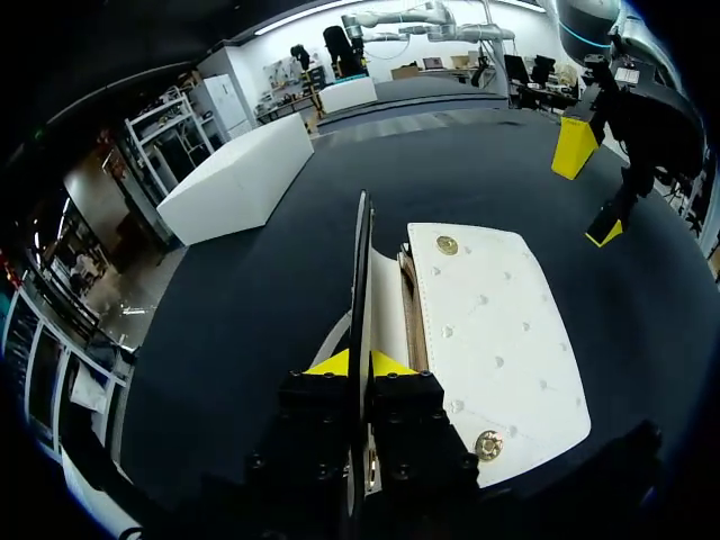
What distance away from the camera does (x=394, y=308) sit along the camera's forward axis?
155mm

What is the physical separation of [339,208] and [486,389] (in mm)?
369

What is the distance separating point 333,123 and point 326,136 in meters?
0.291

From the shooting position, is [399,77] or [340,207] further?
[399,77]

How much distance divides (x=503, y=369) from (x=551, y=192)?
371 mm

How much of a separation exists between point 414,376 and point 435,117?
869 millimetres

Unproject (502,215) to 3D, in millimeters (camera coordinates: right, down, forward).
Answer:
(210, -77, 300)

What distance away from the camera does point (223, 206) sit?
1.382 feet

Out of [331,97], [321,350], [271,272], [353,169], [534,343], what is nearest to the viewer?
[534,343]

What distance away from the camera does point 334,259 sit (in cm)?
33.0

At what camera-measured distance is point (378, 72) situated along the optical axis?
3.445 m

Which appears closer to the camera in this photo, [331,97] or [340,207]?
[340,207]

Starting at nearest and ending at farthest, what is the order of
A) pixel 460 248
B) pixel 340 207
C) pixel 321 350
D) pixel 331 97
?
pixel 460 248, pixel 321 350, pixel 340 207, pixel 331 97

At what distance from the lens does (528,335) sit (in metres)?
0.127

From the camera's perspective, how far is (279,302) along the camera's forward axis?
0.996 feet

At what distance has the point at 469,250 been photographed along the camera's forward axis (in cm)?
17.9

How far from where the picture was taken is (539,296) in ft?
0.481

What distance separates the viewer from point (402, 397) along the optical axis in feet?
0.239

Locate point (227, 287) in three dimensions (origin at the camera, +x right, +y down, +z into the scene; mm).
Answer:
(-221, 33, 356)

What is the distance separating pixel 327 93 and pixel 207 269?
1.294 meters

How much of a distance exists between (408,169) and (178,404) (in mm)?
584

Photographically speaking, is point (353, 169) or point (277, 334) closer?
point (277, 334)

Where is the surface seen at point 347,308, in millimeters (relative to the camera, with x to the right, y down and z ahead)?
(-14, 47, 270)
